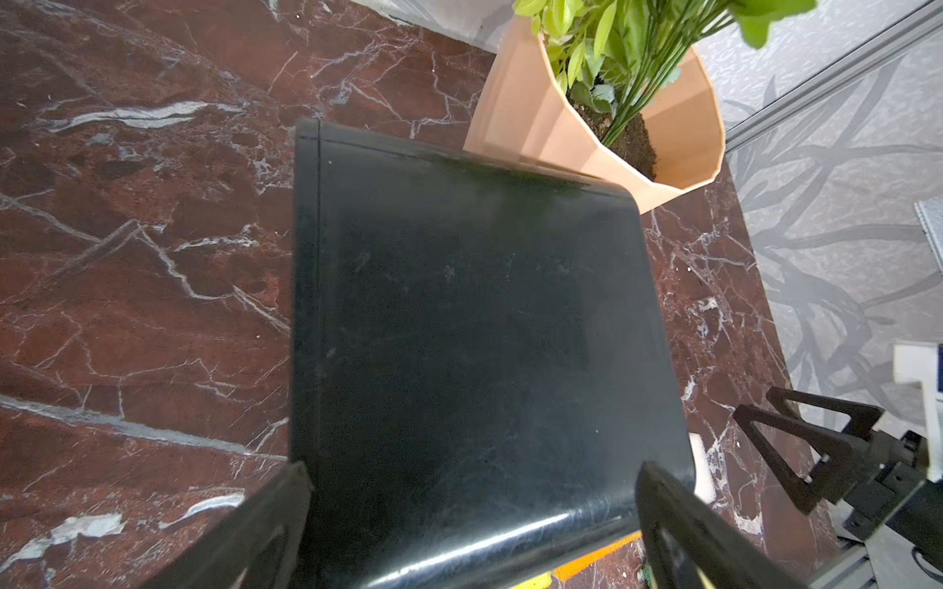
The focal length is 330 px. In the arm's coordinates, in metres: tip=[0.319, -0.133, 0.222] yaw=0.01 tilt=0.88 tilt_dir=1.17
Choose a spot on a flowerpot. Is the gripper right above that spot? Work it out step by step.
Flowerpot: at (528, 127)
Spot straight below the gripper: (439, 466)
Gap right in the picture: about 0.074 m
Gap up in the picture: about 0.194 m
Picture right, in the arm's axes = (cos(yaw), sin(yaw)) = (cos(0.01), sin(0.01)) = (1.000, 0.010)
Picture up, in the arm's axes = (-sin(yaw), cos(yaw)) = (-0.010, 1.000)
Move = gap right * picture right + gap up * picture up = 0.074 * (1.000, 0.010) + 0.194 * (-0.010, 1.000) = (0.072, 0.195) m
Goal = tip + move = (0.319, -0.133) + (0.072, 0.195) = (0.391, 0.062) m
Distance to move = sqrt(0.072^2 + 0.195^2) = 0.208 m
Lined up (within 0.02 m)? 0.208 >= 0.02, so no
